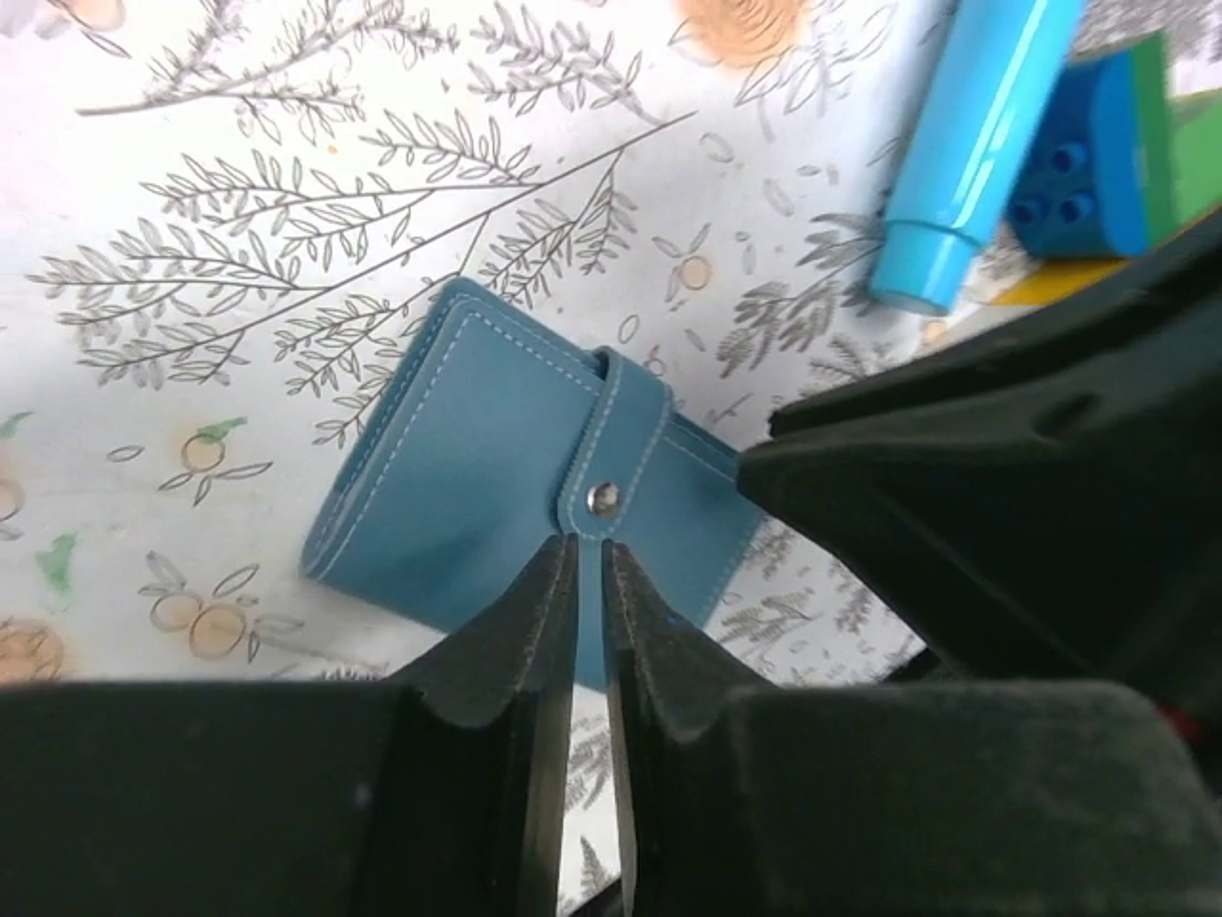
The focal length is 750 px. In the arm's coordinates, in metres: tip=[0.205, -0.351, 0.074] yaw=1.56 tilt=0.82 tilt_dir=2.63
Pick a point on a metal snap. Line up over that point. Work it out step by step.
Metal snap: at (604, 495)
Going straight down, the gripper lands at: (521, 516)
Offset right in the image ≈ 0.021 m
Offset up in the image ≈ 0.004 m
Image right, in the arm's axes = (cos(yaw), sin(yaw)) = (cos(1.56), sin(1.56)) = (0.011, 1.000)
Image up, in the arm's axes = (-sin(yaw), cos(yaw)) = (-1.000, 0.011)
Move = offset right · image right + offset up · image up = 0.021 · (0.011, 1.000) + 0.004 · (-1.000, 0.011) = (-0.004, 0.021) m
Target = tip + move = (0.205, -0.351) + (-0.004, 0.021) = (0.201, -0.330) m
Distance to move = √((-0.004)² + 0.021²) = 0.021 m
Lined up to begin with (within 0.02 m)? 0.021 ≥ 0.02, so no
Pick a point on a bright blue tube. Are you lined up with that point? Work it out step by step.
Bright blue tube: at (1007, 46)
Going straight down, the gripper lands at: (521, 516)
Offset right in the image ≈ 0.139 m
Offset up in the image ≈ 0.124 m
Image right, in the arm's axes = (cos(yaw), sin(yaw)) = (cos(1.56), sin(1.56)) = (0.011, 1.000)
Image up, in the arm's axes = (-sin(yaw), cos(yaw)) = (-1.000, 0.011)
Move = offset right · image right + offset up · image up = 0.139 · (0.011, 1.000) + 0.124 · (-1.000, 0.011) = (-0.122, 0.140) m
Target = tip + move = (0.205, -0.351) + (-0.122, 0.140) = (0.083, -0.211) m
Distance to move = √((-0.122)² + 0.140²) = 0.186 m
Lined up (within 0.02 m)? 0.186 ≥ 0.02, so no
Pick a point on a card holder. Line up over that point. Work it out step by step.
Card holder: at (510, 438)
Going straight down, the gripper lands at: (521, 516)
Offset right in the image ≈ -0.002 m
Offset up in the image ≈ 0.019 m
Image right, in the arm's axes = (cos(yaw), sin(yaw)) = (cos(1.56), sin(1.56)) = (0.011, 1.000)
Image up, in the arm's axes = (-sin(yaw), cos(yaw)) = (-1.000, 0.011)
Move = offset right · image right + offset up · image up = -0.002 · (0.011, 1.000) + 0.019 · (-1.000, 0.011) = (-0.019, -0.002) m
Target = tip + move = (0.205, -0.351) + (-0.019, -0.002) = (0.186, -0.353) m
Distance to move = √((-0.019)² + (-0.002)²) = 0.019 m
Lined up to begin with (within 0.02 m)? 0.019 < 0.02, so yes
